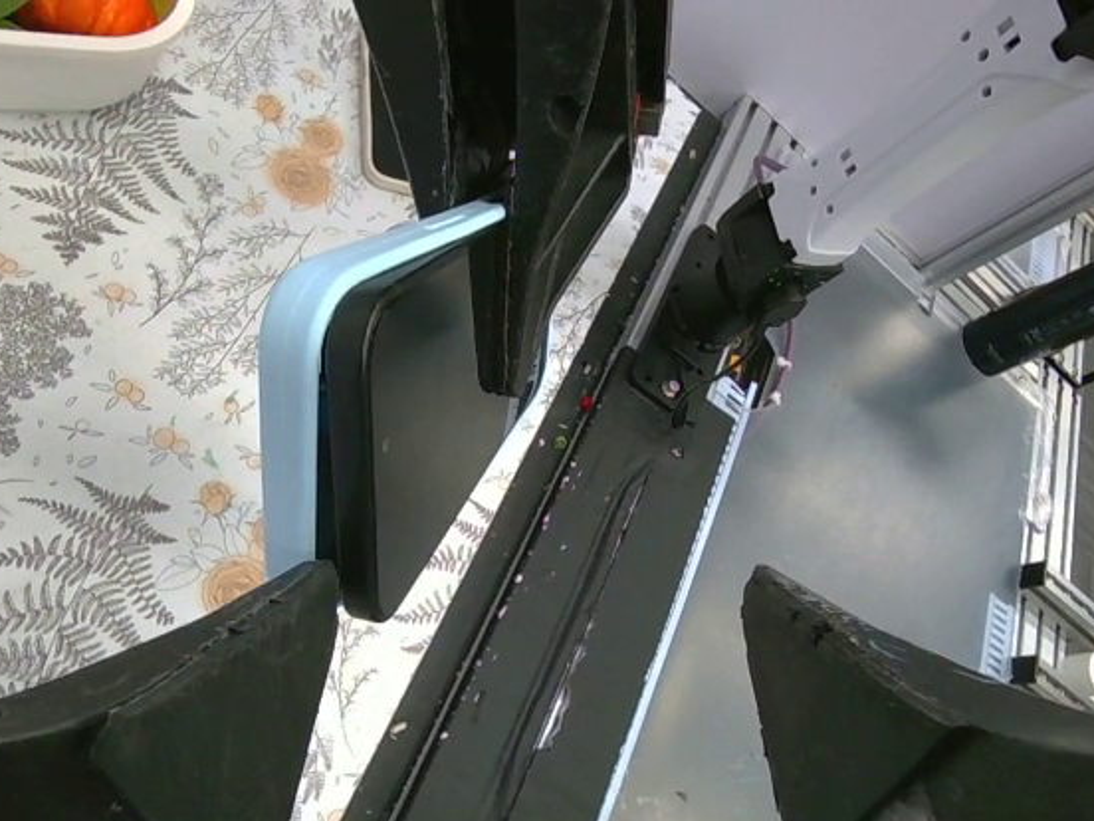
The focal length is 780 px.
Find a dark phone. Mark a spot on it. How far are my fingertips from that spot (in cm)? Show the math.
Where the fingertips would meet: pixel (534, 583), depth ≈ 14.9 cm
Dark phone: pixel (411, 427), depth ≈ 15.8 cm
Ahead = object depth - fingertip depth = 15.8 - 14.9 = 0.9 cm
Right of the fingertips ≈ -2.5 cm
Down from the fingertips ≈ -3.1 cm
Total distance = sqrt(ahead^2 + right^2 + down^2) = sqrt(0.9^2 + (-2.5)^2 + (-3.1)^2) = 4.1 cm
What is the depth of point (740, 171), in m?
0.772
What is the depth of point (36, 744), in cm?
6.3
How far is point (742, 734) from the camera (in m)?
0.573
